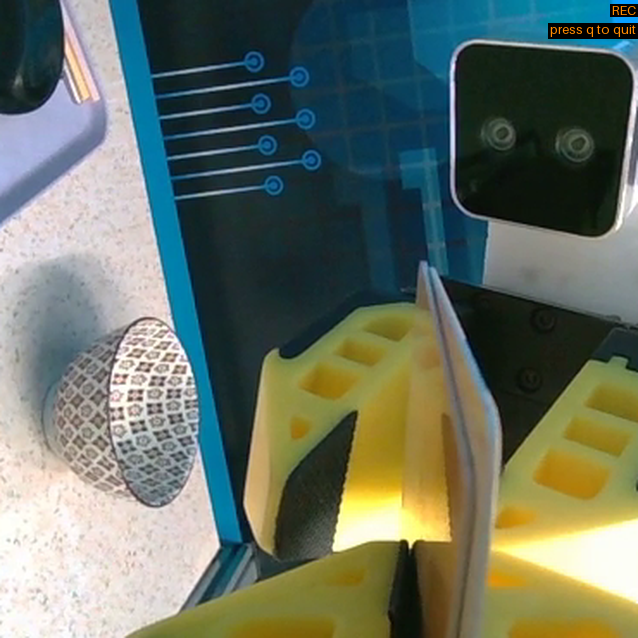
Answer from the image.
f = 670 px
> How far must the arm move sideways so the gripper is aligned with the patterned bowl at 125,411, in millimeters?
192 mm to the left, more or less.
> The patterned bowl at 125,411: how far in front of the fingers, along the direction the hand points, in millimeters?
Looks like 285 mm.
